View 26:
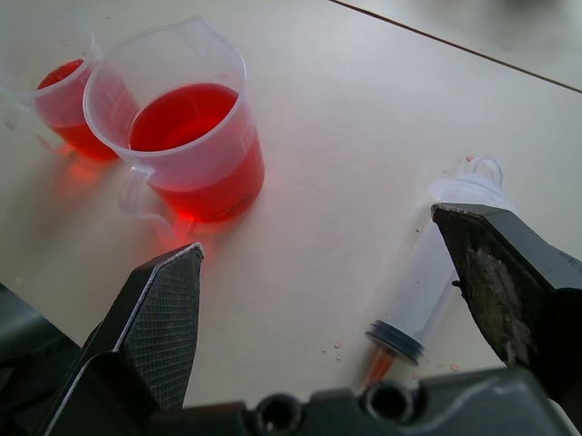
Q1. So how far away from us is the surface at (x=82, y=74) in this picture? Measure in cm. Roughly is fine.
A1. Approximately 24cm.

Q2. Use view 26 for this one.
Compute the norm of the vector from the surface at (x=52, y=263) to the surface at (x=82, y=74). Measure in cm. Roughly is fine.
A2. Roughly 14cm in a straight line.

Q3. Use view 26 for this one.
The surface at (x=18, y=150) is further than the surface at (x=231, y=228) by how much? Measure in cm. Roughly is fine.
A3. by 5cm

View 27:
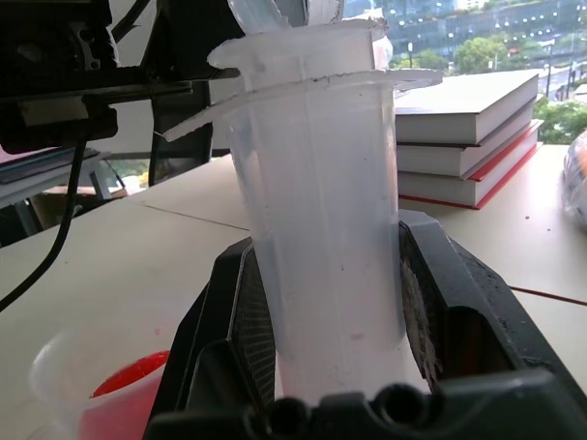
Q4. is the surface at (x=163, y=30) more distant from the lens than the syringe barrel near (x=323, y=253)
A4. yes

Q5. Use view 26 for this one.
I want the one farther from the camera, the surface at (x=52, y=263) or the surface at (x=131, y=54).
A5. The surface at (x=52, y=263).

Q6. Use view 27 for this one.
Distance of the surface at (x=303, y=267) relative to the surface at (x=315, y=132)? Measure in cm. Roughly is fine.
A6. It comes to 3cm.

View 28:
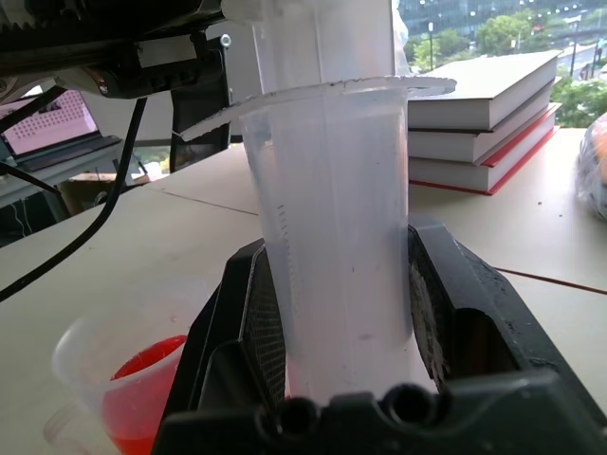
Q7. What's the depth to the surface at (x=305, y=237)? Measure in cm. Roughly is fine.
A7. I'd say 8cm.

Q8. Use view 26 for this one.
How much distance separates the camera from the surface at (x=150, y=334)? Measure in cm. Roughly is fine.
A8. Around 7cm.

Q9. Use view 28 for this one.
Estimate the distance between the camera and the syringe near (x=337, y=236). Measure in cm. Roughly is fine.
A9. Around 8cm.

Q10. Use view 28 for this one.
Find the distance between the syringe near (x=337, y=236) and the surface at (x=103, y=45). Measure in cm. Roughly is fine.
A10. That's roughly 8cm.

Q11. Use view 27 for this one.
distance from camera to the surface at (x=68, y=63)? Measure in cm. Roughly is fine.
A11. I'd estimate 14cm.

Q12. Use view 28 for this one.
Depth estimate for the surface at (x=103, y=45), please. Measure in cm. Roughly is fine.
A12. Close to 10cm.

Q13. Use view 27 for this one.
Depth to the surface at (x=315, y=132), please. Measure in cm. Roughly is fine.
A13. Close to 7cm.

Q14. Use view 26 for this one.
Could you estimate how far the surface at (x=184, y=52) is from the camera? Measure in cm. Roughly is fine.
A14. It's 22cm away.

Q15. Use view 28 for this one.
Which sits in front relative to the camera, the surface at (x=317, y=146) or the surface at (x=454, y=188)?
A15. The surface at (x=317, y=146) is in front.

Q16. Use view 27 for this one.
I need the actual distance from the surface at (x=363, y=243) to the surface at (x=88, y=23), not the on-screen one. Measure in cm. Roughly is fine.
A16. It's about 13cm.

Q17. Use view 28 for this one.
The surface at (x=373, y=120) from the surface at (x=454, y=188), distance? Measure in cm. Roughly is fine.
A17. About 43cm.

